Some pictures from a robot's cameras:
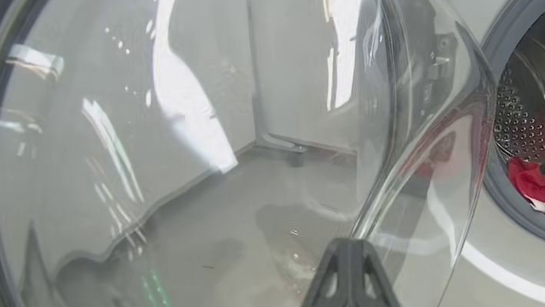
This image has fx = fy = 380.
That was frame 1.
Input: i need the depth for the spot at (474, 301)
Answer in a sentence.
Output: The camera sees the spot at (474, 301) at a depth of 17.5 inches.
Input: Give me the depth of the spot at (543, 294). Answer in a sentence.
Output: The distance from the camera to the spot at (543, 294) is 14.9 inches.
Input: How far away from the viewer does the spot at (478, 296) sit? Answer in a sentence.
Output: The spot at (478, 296) is at a depth of 17.2 inches.
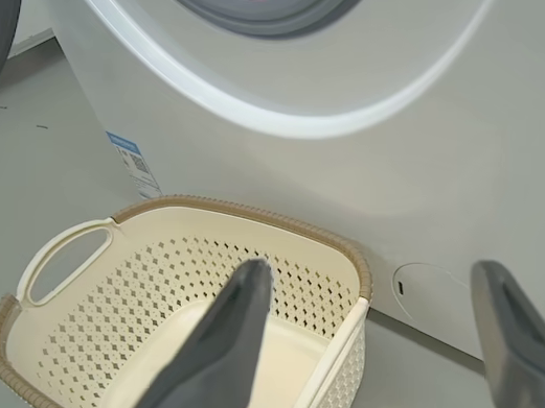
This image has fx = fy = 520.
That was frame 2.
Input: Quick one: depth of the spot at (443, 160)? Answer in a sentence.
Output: Seen from the camera, the spot at (443, 160) lies at a depth of 13.9 inches.
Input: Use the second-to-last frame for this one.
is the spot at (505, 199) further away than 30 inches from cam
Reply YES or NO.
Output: NO
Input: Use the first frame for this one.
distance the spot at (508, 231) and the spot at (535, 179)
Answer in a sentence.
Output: The vector from the spot at (508, 231) to the spot at (535, 179) has a length of 2.8 inches.
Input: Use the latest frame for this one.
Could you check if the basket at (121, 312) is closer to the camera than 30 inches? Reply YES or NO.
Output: YES
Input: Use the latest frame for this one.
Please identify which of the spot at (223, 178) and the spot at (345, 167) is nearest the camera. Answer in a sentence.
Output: Out of the spot at (223, 178) and the spot at (345, 167), closest to the camera is the spot at (345, 167).
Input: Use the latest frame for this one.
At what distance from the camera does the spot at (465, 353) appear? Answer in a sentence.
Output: The camera is separated from the spot at (465, 353) by 18.9 inches.
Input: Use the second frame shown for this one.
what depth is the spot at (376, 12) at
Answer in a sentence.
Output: Relative to the camera, the spot at (376, 12) sits at a depth of 13.6 inches.
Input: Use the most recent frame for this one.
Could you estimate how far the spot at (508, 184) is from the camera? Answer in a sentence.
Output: The range from the camera to the spot at (508, 184) is 12.9 inches.
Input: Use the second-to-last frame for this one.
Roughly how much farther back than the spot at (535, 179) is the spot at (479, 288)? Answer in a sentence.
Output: Measured from the camera, the spot at (479, 288) sits behind the spot at (535, 179) by 2.6 inches.
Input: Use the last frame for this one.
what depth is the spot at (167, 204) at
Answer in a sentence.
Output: Seen from the camera, the spot at (167, 204) lies at a depth of 21.3 inches.
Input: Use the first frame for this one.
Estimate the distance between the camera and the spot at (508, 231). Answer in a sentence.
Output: The distance between the lens and the spot at (508, 231) is 15.3 inches.
